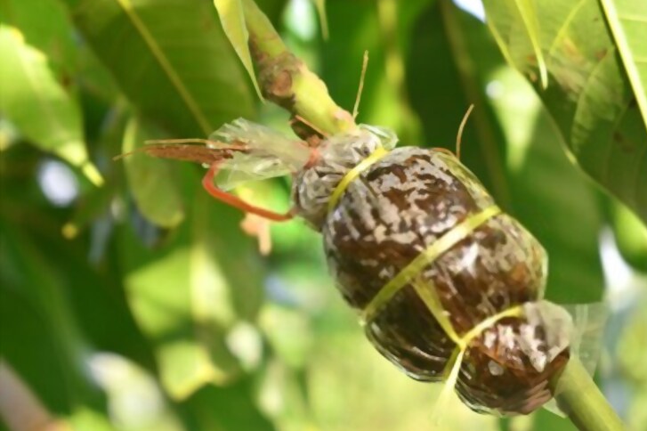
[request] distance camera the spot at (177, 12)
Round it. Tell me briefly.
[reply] Roughly 0.82 meters from the viewpoint.
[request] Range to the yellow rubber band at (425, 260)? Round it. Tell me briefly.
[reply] Roughly 0.59 meters.
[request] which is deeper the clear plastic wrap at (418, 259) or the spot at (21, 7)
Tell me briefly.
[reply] The more distant is the spot at (21, 7).
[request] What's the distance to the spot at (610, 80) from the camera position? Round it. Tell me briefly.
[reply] 0.76 meters from the camera.
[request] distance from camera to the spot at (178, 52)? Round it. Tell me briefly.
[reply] It's 0.82 meters away.
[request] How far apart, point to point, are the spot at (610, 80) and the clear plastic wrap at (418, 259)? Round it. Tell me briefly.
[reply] It comes to 0.20 meters.
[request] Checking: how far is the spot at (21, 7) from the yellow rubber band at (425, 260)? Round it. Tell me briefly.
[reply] 0.33 meters or so.
